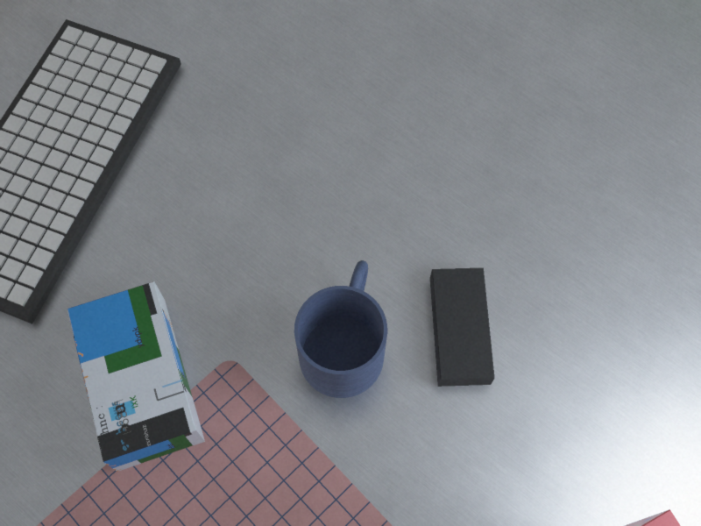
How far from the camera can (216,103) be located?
86.0 centimetres

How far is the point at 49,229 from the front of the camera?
790 mm

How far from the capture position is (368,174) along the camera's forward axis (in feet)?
2.72

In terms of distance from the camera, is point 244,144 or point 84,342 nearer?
point 84,342

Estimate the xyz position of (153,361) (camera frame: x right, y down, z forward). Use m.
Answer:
(-0.162, 0.081, 0.706)

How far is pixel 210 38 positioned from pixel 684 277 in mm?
525

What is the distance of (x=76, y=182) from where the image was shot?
806mm

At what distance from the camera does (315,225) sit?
80.8cm

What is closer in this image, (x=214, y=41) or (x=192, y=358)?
(x=192, y=358)

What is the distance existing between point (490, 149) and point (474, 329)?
19.6cm

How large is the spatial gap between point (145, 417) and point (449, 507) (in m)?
0.26

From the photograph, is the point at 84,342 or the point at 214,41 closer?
the point at 84,342

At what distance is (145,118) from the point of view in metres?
0.84

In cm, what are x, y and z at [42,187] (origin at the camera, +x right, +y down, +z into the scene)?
(-28.8, -7.1, 80.4)

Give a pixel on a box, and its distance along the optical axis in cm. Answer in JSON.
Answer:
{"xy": [461, 327], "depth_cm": 74.5}

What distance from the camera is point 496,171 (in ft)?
2.73

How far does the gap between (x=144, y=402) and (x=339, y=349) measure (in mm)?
173

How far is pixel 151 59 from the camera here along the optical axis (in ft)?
2.82

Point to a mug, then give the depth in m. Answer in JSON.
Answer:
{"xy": [342, 337], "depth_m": 0.761}
